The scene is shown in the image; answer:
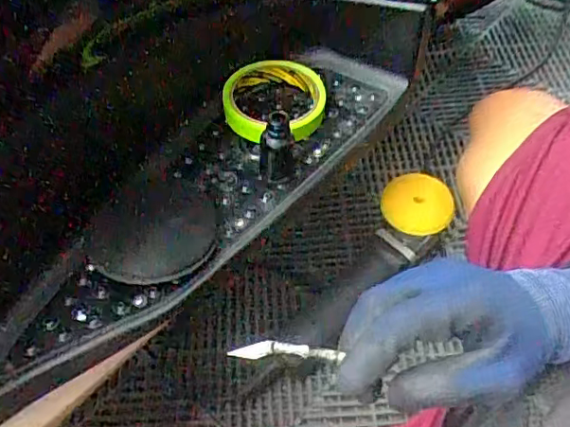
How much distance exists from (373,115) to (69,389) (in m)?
0.341

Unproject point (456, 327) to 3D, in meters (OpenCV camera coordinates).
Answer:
(0.092, 0.061, 0.309)

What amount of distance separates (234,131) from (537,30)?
75.8cm

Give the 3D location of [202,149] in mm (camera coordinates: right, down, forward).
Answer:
(-73, -57, 492)

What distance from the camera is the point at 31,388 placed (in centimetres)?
37.5

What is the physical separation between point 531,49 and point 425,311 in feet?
2.801

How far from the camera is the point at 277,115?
54.4 centimetres

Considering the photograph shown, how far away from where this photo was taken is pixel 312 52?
0.549m

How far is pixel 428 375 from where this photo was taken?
31.5 centimetres

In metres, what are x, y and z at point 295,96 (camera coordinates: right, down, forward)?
(0.011, -0.114, 0.542)

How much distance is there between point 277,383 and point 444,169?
0.425 m

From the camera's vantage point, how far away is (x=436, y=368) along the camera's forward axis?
31.7 centimetres

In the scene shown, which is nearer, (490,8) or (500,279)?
(500,279)

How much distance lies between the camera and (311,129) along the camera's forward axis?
504 mm

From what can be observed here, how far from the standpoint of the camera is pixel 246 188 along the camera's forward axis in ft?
1.563

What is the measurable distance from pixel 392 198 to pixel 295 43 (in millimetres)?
256

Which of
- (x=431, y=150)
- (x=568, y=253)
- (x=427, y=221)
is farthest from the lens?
(x=431, y=150)

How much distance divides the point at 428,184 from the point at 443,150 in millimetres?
205

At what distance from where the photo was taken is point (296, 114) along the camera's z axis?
546mm

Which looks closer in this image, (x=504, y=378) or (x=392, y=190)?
(x=504, y=378)

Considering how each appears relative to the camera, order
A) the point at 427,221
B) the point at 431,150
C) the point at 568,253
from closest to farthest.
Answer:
1. the point at 568,253
2. the point at 427,221
3. the point at 431,150

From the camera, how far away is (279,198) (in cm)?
47.5

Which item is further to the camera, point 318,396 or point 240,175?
point 318,396
